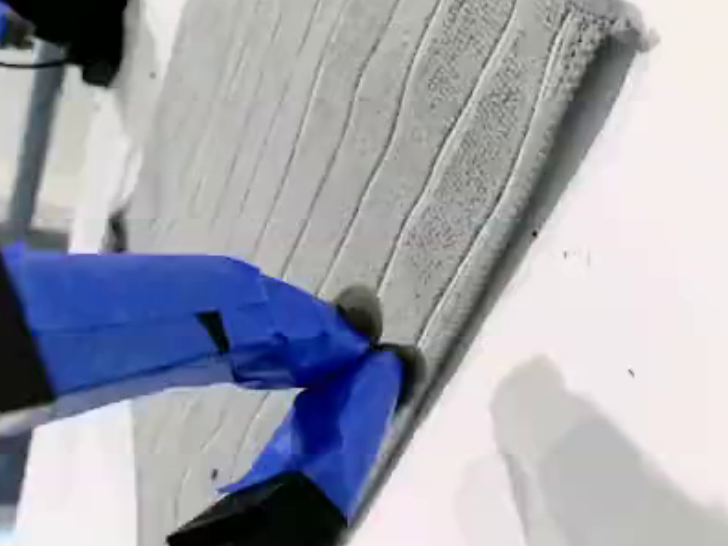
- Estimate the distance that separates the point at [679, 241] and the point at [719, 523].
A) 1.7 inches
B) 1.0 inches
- A
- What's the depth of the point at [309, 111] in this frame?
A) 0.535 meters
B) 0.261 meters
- B
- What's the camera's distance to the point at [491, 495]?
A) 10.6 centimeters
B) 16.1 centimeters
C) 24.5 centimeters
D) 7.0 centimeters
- B
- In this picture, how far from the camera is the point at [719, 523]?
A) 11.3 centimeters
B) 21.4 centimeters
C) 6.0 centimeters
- A
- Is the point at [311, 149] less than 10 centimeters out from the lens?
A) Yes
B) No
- B
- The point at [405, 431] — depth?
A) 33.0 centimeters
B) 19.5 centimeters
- B
